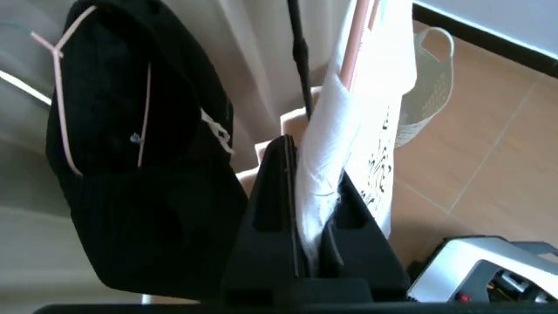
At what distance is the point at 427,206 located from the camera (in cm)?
115.8

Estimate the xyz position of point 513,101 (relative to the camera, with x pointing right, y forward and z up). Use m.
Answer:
(1.052, 1.244, 0.246)

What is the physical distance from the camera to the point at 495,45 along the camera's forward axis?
132.4cm

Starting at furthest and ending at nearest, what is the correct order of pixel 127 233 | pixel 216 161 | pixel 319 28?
pixel 319 28
pixel 216 161
pixel 127 233

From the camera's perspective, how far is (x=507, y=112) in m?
1.232

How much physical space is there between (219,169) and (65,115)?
10.09 inches

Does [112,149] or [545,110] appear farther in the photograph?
[545,110]

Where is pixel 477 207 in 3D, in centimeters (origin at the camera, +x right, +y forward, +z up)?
(79.9, 111.3, -20.0)

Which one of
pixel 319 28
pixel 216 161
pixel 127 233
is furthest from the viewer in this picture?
pixel 319 28

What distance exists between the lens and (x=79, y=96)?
0.292 meters

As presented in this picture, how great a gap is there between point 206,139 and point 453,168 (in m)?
1.157

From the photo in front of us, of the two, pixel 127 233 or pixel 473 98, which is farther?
pixel 473 98

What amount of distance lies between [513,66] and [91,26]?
5.480 ft

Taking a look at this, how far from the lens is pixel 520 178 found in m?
1.116

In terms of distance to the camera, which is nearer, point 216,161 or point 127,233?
point 127,233

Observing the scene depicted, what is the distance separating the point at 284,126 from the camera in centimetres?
134.3

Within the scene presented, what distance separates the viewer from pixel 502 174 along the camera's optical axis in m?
1.138

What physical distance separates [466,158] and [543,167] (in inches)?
10.52

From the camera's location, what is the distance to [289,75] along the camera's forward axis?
1.067m

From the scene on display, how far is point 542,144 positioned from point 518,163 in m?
0.130

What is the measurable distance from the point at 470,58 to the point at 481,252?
1.003 metres

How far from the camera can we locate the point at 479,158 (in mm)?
1183

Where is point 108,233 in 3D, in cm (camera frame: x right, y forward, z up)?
(-16.8, 28.0, -7.6)
